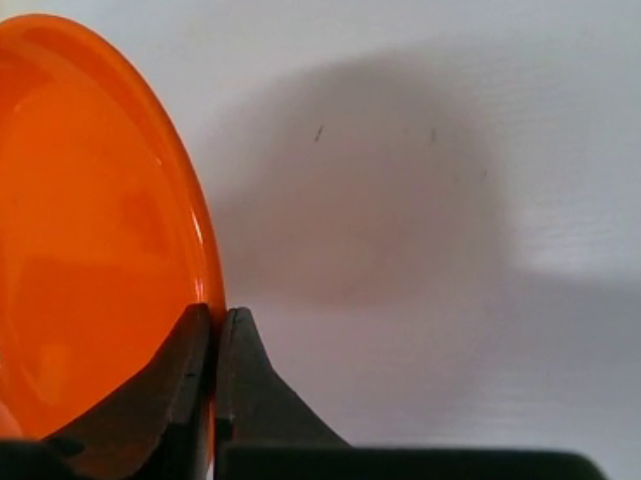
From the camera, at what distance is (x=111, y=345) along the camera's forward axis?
0.183 meters

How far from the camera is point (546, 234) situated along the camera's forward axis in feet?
0.757

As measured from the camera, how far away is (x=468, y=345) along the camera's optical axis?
0.799 ft

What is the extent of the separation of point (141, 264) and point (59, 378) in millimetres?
53

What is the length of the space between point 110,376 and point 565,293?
145mm

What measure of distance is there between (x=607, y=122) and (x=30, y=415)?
203 mm

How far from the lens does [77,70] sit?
0.176 meters

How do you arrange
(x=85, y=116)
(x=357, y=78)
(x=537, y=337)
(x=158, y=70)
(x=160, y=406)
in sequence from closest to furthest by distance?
(x=160, y=406)
(x=85, y=116)
(x=537, y=337)
(x=357, y=78)
(x=158, y=70)

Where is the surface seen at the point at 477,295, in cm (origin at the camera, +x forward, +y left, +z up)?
(24.2, -5.3, -1.9)

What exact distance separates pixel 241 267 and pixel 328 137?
67 millimetres

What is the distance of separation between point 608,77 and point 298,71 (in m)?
0.113

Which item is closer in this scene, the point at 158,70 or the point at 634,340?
the point at 634,340

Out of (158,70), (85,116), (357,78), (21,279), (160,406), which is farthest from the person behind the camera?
(158,70)

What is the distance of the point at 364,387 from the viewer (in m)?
0.263

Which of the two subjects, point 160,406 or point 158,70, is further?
point 158,70

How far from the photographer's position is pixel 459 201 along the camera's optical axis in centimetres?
24.4

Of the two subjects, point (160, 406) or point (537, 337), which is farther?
point (537, 337)

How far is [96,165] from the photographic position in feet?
0.591

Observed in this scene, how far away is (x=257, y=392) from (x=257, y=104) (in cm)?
20.6

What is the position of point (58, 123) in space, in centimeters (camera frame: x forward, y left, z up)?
(18.7, 7.5, 3.3)

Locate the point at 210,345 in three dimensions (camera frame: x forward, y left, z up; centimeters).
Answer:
(11.7, 1.9, -1.8)

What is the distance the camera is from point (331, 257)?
269mm

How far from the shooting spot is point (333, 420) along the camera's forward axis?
0.269 m
